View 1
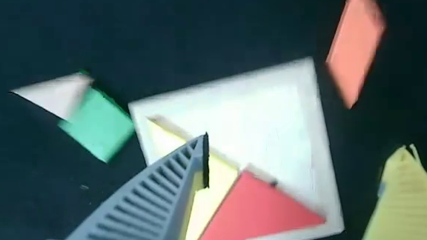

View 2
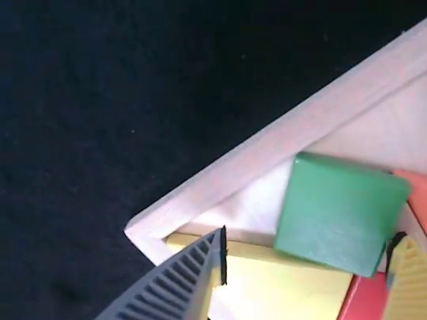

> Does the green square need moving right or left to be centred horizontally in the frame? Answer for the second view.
Left
